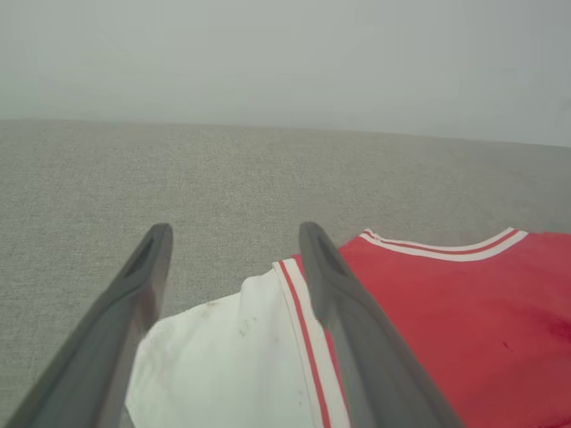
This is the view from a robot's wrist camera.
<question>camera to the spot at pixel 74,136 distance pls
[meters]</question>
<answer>0.339 meters.</answer>
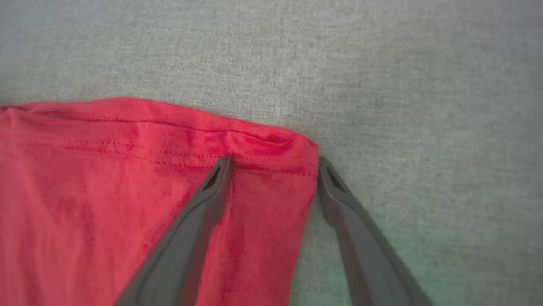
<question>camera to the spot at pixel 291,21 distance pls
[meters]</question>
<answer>0.121 meters.</answer>
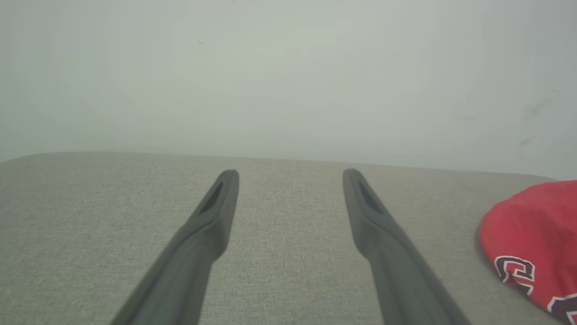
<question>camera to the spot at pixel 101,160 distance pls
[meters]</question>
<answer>0.402 meters.</answer>
